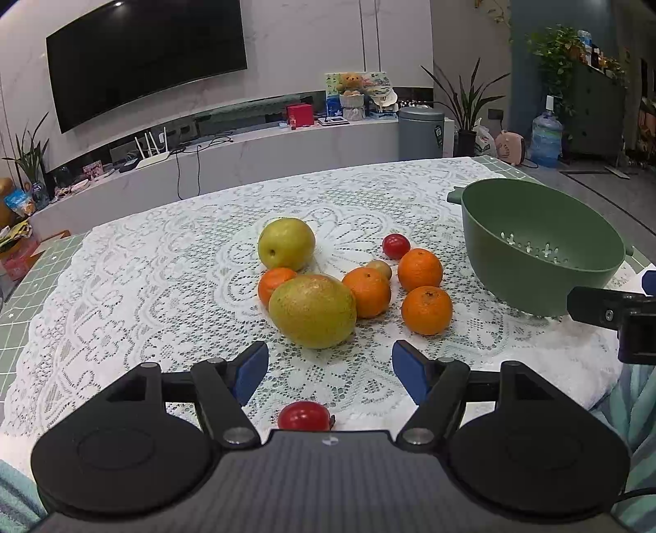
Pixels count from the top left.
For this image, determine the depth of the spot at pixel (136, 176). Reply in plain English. I'd say 1.337 m.
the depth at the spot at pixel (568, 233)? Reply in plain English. I'd estimate 0.300 m.
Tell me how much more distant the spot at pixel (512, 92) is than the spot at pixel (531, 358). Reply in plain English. The gap is 1.558 m.
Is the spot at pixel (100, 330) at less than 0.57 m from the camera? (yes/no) yes
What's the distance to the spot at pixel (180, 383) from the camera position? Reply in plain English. Looks like 0.089 m.
